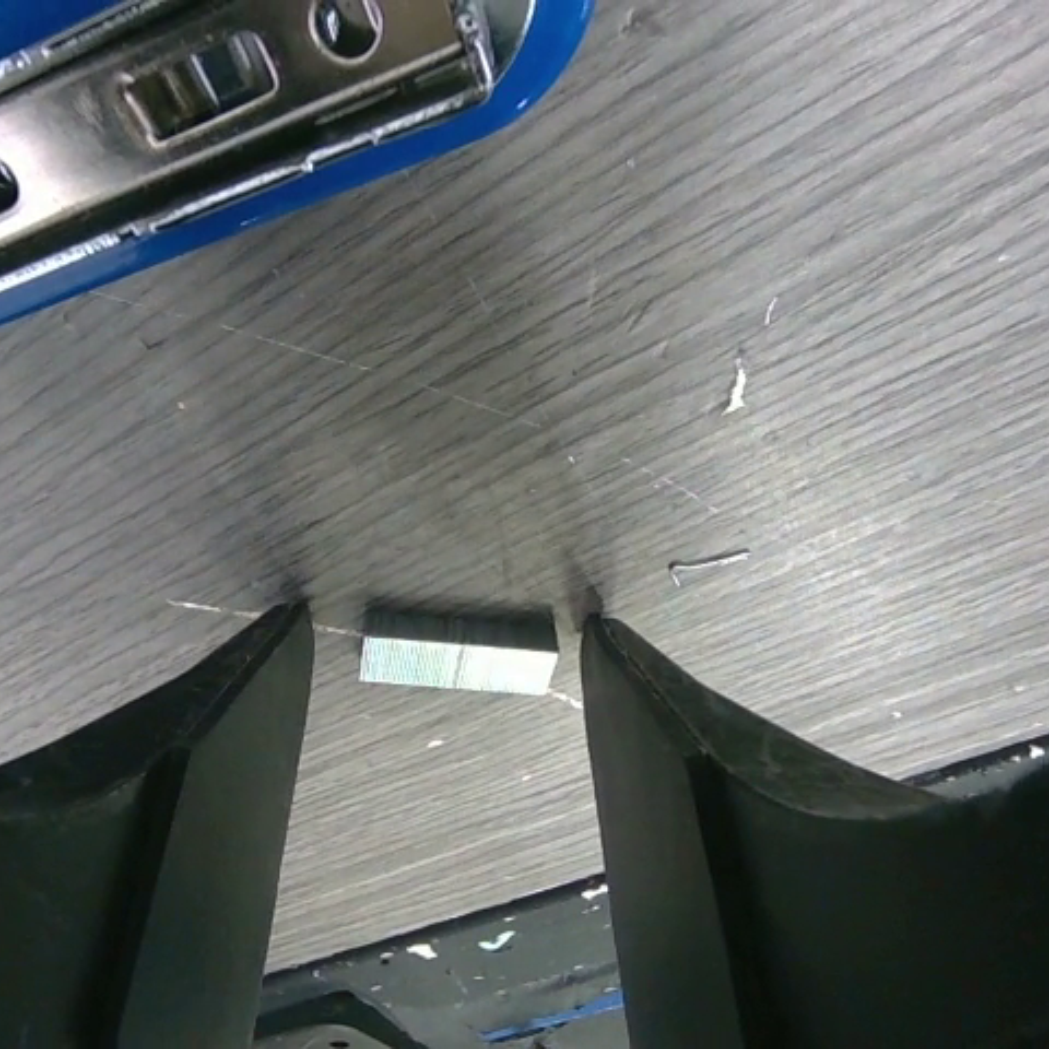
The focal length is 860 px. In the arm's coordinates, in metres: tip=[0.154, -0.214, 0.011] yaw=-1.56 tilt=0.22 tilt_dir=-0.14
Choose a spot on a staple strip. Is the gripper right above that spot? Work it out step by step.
Staple strip: at (457, 654)
Going straight down, the gripper lands at: (442, 623)
Error right in the picture ≈ 0.003 m
Error up in the picture ≈ -0.006 m
Picture right, in the arm's axes = (cos(yaw), sin(yaw)) = (cos(-1.56), sin(-1.56)) = (0.011, -1.000)
Picture up, in the arm's axes = (-sin(yaw), cos(yaw)) = (1.000, 0.011)
Move = error right * picture right + error up * picture up = 0.003 * (0.011, -1.000) + (-0.006) * (1.000, 0.011) = (-0.006, -0.003) m
Target = tip + move = (0.154, -0.214) + (-0.006, -0.003) = (0.148, -0.217) m
Length of the move = sqrt((-0.006)^2 + (-0.003)^2) = 0.007 m
Lined up (within 0.02 m)? 0.007 < 0.02, so yes
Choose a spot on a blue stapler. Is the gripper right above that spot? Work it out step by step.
Blue stapler: at (149, 130)
Going straight down, the gripper lands at: (442, 623)
Error right in the picture ≈ -0.026 m
Error up in the picture ≈ 0.087 m
Picture right, in the arm's axes = (cos(yaw), sin(yaw)) = (cos(-1.56), sin(-1.56)) = (0.011, -1.000)
Picture up, in the arm's axes = (-sin(yaw), cos(yaw)) = (1.000, 0.011)
Move = error right * picture right + error up * picture up = -0.026 * (0.011, -1.000) + 0.087 * (1.000, 0.011) = (0.087, 0.027) m
Target = tip + move = (0.154, -0.214) + (0.087, 0.027) = (0.241, -0.187) m
Length of the move = sqrt(0.087^2 + 0.027^2) = 0.091 m
Lined up (within 0.02 m)? 0.091 >= 0.02, so no
